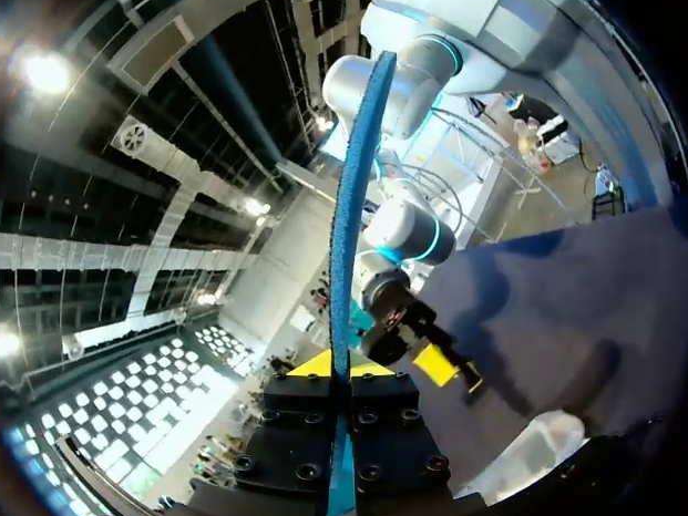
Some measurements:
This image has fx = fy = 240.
The distance of pixel (286, 258) from the insole seen at (356, 212) is about 8.43 metres.
The camera sees the insole seen at (356, 212) at a depth of 0.07 metres.
Pixel (227, 91) lies at a distance from pixel (168, 165) of about 2.02 metres.
From the look of it, pixel (168, 165) is 3.54 metres from the camera.
